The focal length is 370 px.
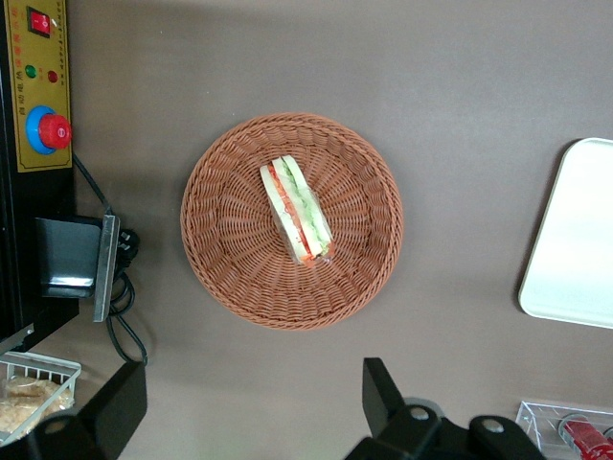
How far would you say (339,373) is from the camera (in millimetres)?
603

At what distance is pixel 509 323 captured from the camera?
0.574 m

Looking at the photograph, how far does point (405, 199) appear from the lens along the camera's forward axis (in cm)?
53.3

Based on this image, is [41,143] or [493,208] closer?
[41,143]

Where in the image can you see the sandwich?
(297, 210)

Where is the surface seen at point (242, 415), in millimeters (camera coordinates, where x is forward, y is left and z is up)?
(628, 113, -306)

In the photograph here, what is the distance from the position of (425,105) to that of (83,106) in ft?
1.550

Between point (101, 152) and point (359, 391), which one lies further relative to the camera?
point (359, 391)

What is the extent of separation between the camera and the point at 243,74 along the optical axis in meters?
0.498

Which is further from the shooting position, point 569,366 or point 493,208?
point 569,366

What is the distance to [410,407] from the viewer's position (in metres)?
0.108

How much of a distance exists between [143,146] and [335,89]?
281 millimetres

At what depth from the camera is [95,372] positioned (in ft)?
2.030

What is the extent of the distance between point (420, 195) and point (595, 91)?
26.2 cm

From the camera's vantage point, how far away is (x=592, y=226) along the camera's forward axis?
53.2cm

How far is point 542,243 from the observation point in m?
0.539

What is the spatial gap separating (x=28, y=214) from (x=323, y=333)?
1.406ft

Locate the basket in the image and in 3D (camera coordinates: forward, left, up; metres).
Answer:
[239, 259], at (0.550, 0.102, -0.036)

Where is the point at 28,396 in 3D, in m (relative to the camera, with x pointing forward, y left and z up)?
(0.579, 0.439, -0.252)
